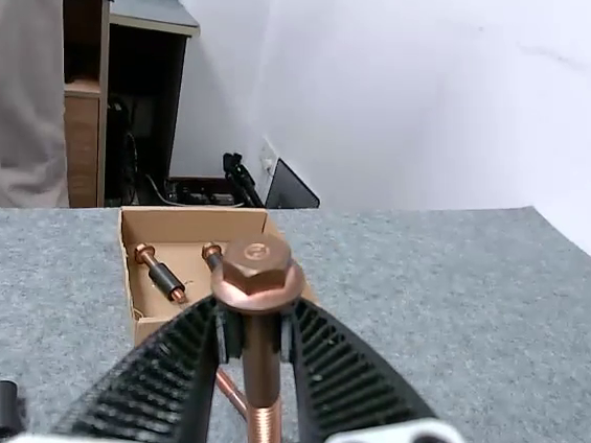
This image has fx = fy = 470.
### Along the viewing direction, how far away is the spot at pixel x=21, y=278?
40.6 cm

### I want to know how far the spot at pixel x=403, y=187 is from the camera.
93.9 cm

### Checking: how far is the spot at pixel x=472, y=303 from my camera right now?
51.1 cm

### From the camera, how far is the spot at pixel x=469, y=231?
63.9 cm

